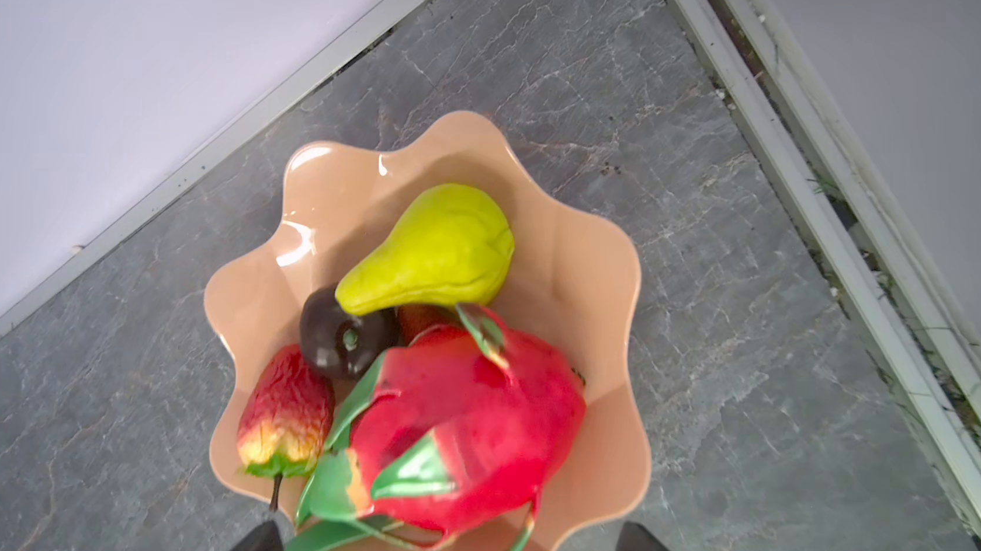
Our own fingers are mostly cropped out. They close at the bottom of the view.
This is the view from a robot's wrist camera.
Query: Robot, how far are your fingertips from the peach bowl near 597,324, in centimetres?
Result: about 13.7 cm
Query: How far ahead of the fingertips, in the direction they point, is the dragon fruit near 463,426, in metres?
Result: about 0.060 m
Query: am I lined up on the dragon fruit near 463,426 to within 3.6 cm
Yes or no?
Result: yes
